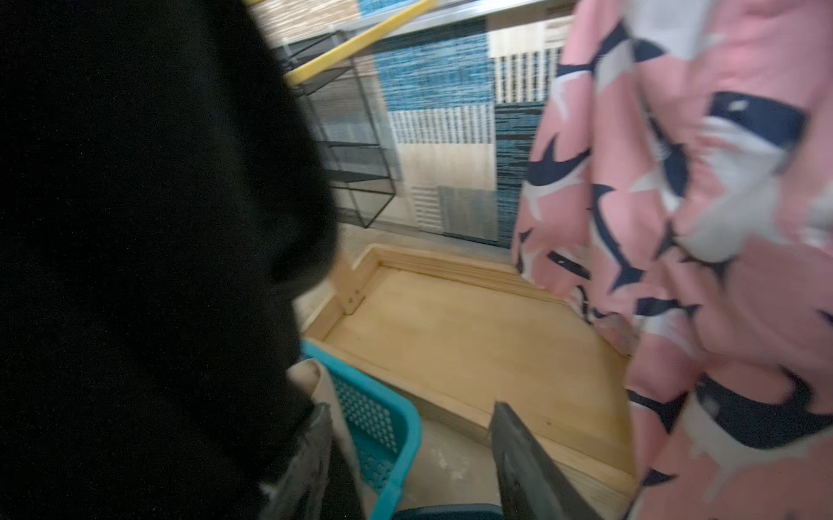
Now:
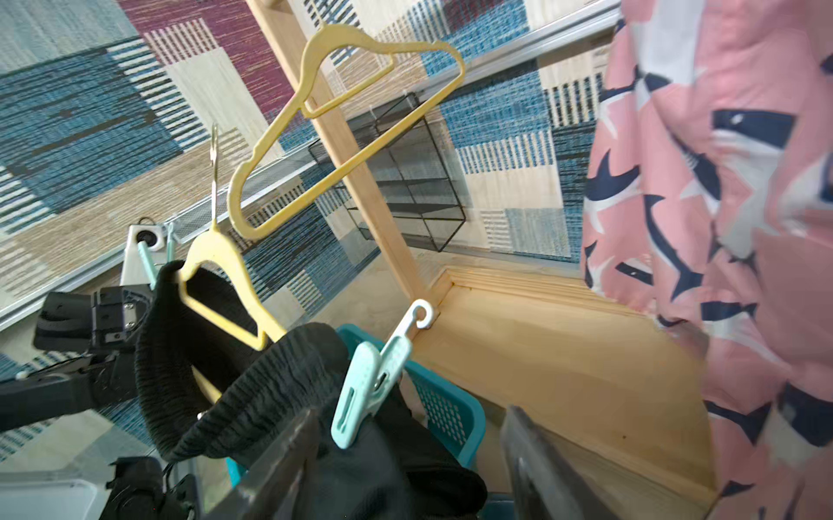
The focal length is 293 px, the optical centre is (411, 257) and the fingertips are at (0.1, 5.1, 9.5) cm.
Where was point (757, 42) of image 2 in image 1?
[783, 13]
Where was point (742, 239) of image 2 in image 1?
[720, 242]
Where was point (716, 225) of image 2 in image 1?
[674, 223]
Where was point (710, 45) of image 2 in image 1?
[736, 6]
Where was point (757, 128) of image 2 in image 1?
[757, 120]
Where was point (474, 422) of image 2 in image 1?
[409, 427]
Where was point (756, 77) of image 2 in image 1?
[771, 57]
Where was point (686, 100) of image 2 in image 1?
[682, 77]
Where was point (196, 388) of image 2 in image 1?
out of view
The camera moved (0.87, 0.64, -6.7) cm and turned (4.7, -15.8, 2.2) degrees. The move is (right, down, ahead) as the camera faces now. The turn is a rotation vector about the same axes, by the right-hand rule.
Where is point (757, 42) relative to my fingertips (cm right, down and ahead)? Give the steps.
Same point in image 1: (783, 13)
Lens distortion: small
Corrected for the turn = (783, 13) rotated by (-4.7, 15.8, -2.2) degrees = (1038, -91)
Shift in x = 1038 - 757 = 281 px
Pixels from centre = 1038 - 411 = 627 px
Depth = (focal length · move right - pixels from centre · move ahead) / shift = (293 · 0.87 - 627 · (-6.7)) / 281 = (254.91 - (-4200.9)) / 281 = 4455.81 / 281 = 15.9 cm
Right of the camera ≈ 18.8 cm
Down from the camera ≈ -10.9 cm
Offset = (right, down, depth) - fingertips = (18.8, -10.9, 15.9) - (0.1, 5.1, 9.5) = (18.7, -16.0, 6.4) cm
Between the fingers? no
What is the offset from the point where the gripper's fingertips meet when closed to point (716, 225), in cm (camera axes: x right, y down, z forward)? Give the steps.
Same point in image 1: (674, 223)
Lens distortion: small
Corrected for the turn = (674, 223) rotated by (-4.7, 15.8, -2.2) degrees = (868, 223)
Shift in x = 868 - 716 = 152 px
Pixels from centre = 868 - 411 = 457 px
Depth = (focal length · move right - pixels from centre · move ahead) / shift = (293 · 0.87 - 457 · (-6.7)) / 152 = (254.91 - (-3061.9)) / 152 = 3316.81 / 152 = 21.8 cm
Right of the camera ≈ 22.7 cm
Down from the camera ≈ -2.2 cm
Offset = (right, down, depth) - fingertips = (22.7, -2.2, 21.8) - (0.1, 5.1, 9.5) = (22.6, -7.3, 12.3) cm
Between the fingers? no
